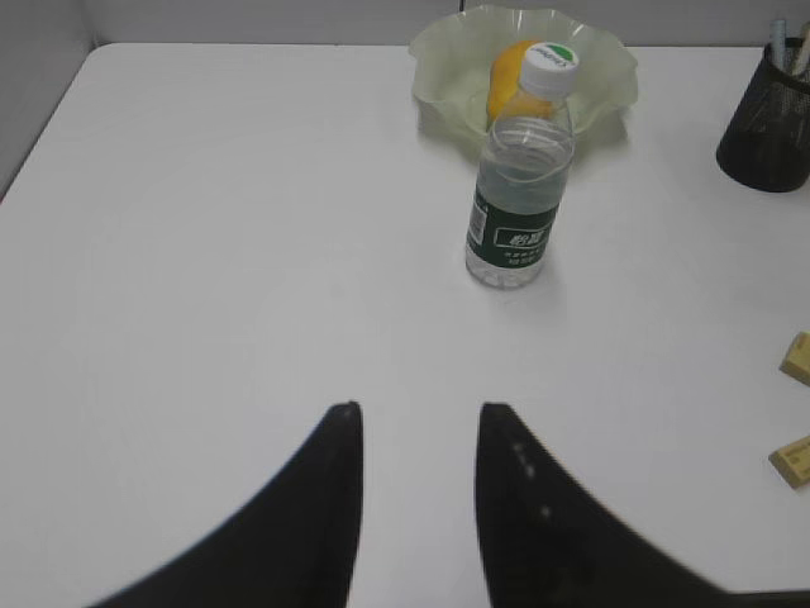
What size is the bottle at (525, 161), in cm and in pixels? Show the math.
Actual size ~ 16.7 cm
Endpoints: (493, 285), (556, 44)
Size in pixels = sqrt((556 - 493)**2 + (285 - 44)**2) = 249 px
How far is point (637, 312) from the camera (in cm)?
44.5
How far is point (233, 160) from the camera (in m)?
0.547
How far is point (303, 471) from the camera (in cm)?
9.1
